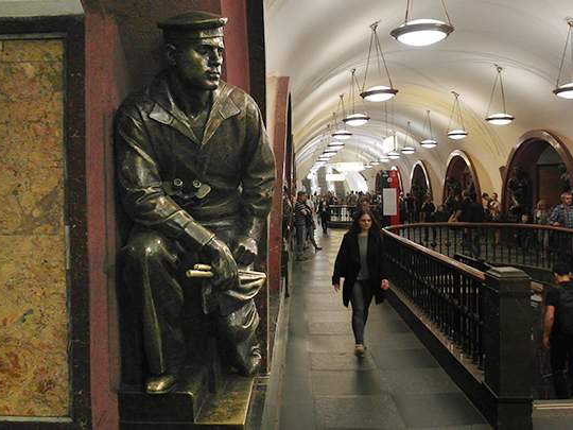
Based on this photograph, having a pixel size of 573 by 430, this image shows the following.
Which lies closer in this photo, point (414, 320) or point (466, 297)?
point (466, 297)

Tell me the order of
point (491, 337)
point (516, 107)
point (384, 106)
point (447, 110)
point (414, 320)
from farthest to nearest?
point (384, 106) > point (447, 110) > point (516, 107) > point (414, 320) > point (491, 337)

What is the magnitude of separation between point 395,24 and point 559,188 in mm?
9738

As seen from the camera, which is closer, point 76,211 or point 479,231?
point 76,211

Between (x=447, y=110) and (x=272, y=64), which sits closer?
(x=272, y=64)

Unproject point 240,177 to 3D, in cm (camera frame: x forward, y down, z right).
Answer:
(241, -15, -19)

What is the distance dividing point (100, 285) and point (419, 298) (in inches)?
220

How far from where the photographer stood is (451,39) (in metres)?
13.7

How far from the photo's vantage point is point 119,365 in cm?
210

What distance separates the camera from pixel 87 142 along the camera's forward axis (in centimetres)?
185

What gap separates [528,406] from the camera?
3.96m

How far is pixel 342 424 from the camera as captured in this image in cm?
389

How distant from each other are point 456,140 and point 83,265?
2278 cm

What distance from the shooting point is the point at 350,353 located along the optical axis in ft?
18.7

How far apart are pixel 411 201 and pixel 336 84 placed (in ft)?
38.6

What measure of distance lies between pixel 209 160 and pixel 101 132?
44 cm

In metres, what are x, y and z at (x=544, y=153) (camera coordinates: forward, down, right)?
(18.39, -1.93, 8.09)

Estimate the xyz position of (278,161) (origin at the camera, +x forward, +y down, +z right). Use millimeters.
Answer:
(5867, -534, -81)

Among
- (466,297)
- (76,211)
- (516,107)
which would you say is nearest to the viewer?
(76,211)

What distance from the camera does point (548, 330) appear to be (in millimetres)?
5597

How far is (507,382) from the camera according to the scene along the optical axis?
394 centimetres

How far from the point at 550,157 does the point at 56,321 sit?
1881 centimetres

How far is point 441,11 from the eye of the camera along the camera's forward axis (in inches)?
448
